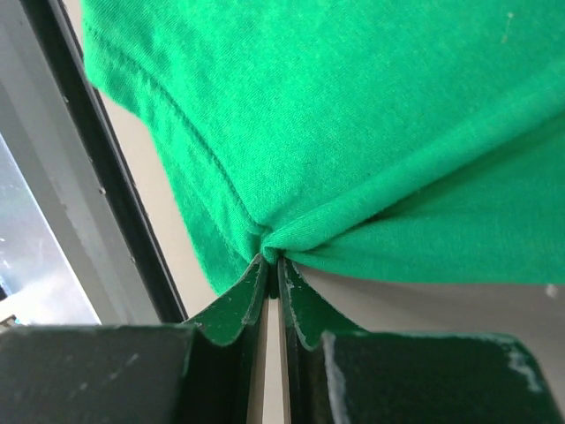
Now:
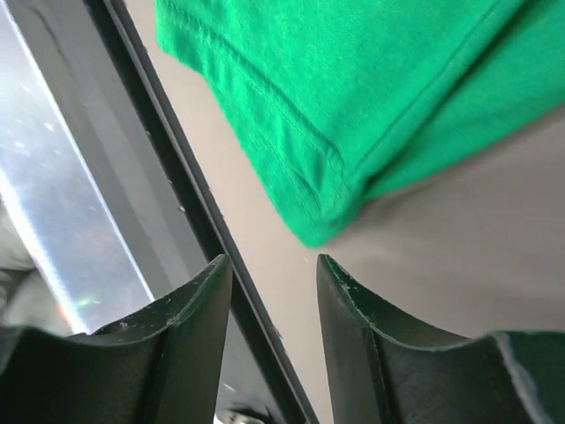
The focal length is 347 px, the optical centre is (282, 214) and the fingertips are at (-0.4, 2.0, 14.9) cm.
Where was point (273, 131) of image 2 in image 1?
[211, 200]
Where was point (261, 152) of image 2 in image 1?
[197, 210]
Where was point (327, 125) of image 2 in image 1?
[265, 220]
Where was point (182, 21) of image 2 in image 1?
[117, 62]
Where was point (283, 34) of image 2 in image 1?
[233, 114]
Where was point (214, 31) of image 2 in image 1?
[155, 80]
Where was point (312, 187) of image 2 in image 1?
[247, 261]
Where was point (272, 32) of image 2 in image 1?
[221, 106]
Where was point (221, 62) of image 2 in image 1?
[161, 113]
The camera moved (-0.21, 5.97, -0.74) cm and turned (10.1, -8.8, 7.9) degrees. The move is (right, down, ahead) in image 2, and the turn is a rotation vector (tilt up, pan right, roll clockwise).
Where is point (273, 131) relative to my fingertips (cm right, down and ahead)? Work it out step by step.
Same point in image 1: (211, 200)
Lens distortion: small
With the camera's turn undone = (211, 200) rotated by (-10.1, 8.8, -7.9) degrees = (268, 267)
Shift in y = 267 - 131 = 136 px
Pixels from centre = 267 - 214 = 53 px
Depth = (focal length × move down - pixels from centre × move ahead) / shift = (347 × 5.97 - 53 × (-0.74)) / 136 = (2071.59 - (-39.22)) / 136 = 2110.81 / 136 = 15.5 cm
Right of the camera = (x - centre x) × depth / focal length = (273 - 282) × 15.5 / 347 = -0.4 cm
Down from the camera = (y - centre y) × depth / focal length = (131 - 214) × 15.5 / 347 = -3.7 cm
Offset = (right, down, depth) - fingertips = (-0.4, -3.7, 15.5) - (-0.4, 2.0, 14.9) = (0.0, -5.7, 0.6) cm
Would the fingertips close on that exact spot? no
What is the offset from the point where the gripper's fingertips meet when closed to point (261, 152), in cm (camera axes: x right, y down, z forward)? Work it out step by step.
Same point in image 1: (197, 210)
Lens distortion: small
With the camera's turn undone = (197, 210) rotated by (-10.1, 8.8, -7.9) degrees = (255, 279)
Shift in y = 279 - 152 = 127 px
Pixels from centre = 279 - 214 = 65 px
Depth = (focal length × move down - pixels from centre × move ahead) / shift = (347 × 5.97 - 65 × (-0.74)) / 127 = (2071.59 - (-48.1)) / 127 = 2119.69 / 127 = 16.7 cm
Right of the camera = (x - centre x) × depth / focal length = (261 - 282) × 16.7 / 347 = -1.0 cm
Down from the camera = (y - centre y) × depth / focal length = (152 - 214) × 16.7 / 347 = -3.0 cm
Offset = (right, down, depth) - fingertips = (-1.0, -3.0, 16.7) - (-0.4, 2.0, 14.9) = (-0.6, -5.0, 1.8) cm
Would the fingertips close on that exact spot? no
